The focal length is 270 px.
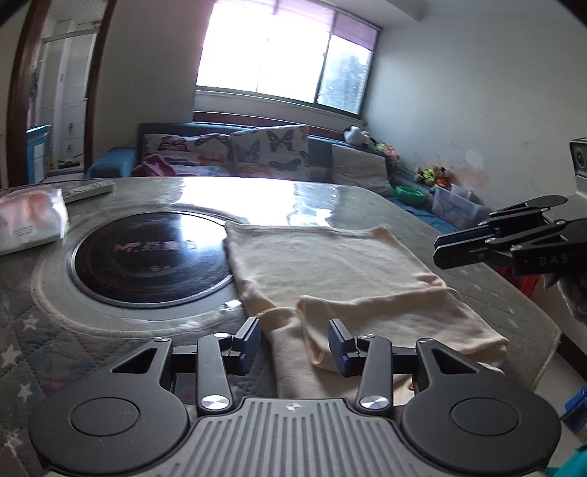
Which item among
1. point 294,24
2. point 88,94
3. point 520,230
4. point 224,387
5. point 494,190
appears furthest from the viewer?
point 294,24

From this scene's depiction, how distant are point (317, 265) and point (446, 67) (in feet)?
9.251

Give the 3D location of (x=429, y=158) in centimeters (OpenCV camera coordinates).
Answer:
(132.7, -98.2, 232.1)

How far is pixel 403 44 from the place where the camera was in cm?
220.7

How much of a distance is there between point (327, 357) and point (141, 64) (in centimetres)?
215.6

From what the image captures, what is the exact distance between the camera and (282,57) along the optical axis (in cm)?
235.5

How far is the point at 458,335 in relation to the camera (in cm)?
25.5

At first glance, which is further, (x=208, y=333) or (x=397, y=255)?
(x=397, y=255)

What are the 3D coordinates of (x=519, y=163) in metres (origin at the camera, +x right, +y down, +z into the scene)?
(1.770, -0.746, 1.502)

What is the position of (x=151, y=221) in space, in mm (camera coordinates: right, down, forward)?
(-220, -57, 374)

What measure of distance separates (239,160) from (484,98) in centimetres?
216.8

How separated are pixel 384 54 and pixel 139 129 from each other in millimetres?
2870

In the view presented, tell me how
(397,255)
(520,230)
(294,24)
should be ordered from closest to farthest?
(520,230)
(397,255)
(294,24)

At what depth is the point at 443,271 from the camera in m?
0.418

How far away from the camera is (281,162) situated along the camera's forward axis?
6.433 feet

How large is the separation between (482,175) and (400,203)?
813 millimetres

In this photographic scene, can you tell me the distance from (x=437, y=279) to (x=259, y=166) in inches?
68.90

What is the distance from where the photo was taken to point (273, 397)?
174 mm

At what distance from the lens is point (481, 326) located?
26.3cm

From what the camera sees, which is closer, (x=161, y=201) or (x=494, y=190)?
(x=161, y=201)

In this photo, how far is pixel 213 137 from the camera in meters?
1.708

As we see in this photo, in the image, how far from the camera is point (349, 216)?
0.554 m

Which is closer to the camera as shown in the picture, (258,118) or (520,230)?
(520,230)
